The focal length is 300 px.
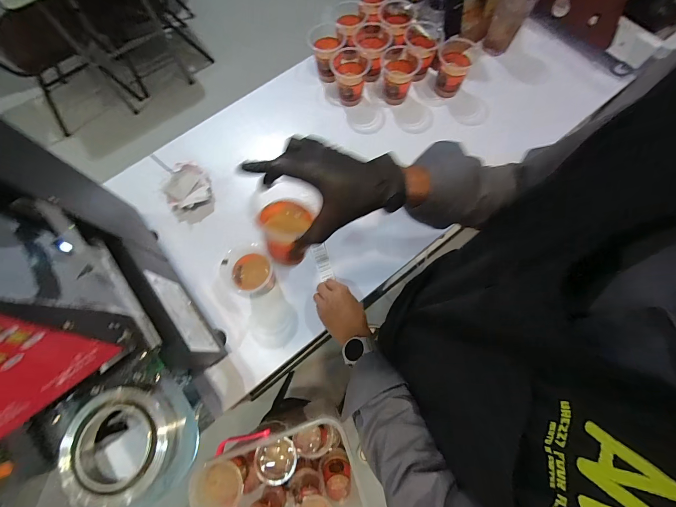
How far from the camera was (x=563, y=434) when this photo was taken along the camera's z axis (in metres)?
0.193

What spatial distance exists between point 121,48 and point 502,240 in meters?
2.272

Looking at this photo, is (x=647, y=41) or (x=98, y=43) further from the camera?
(x=98, y=43)

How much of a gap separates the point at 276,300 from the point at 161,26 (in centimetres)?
185.0

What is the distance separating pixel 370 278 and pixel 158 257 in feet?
1.381

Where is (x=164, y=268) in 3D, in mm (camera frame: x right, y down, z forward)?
(-323, 29, 565)

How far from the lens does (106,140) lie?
70.90 inches

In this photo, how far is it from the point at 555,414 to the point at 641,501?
0.057 meters

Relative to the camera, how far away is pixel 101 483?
1.202 ft

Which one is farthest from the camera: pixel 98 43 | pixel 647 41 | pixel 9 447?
pixel 98 43

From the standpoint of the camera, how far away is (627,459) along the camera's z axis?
159 millimetres

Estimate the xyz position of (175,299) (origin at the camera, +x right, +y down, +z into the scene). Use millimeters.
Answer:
(-271, 78, 508)

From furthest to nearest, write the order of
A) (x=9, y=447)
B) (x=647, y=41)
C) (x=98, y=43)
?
(x=98, y=43) > (x=647, y=41) > (x=9, y=447)

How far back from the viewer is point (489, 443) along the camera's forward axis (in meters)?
0.241

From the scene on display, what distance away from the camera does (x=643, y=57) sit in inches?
28.12

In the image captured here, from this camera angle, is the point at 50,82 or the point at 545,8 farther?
the point at 50,82

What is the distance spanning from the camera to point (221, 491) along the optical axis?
564 mm

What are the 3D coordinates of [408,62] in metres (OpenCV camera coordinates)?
(0.163, -0.439, 0.700)

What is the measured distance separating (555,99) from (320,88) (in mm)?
591

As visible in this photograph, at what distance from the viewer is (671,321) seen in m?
0.166

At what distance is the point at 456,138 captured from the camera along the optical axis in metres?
0.756

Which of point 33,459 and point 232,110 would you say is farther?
point 232,110

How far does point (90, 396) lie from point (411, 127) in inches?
31.23
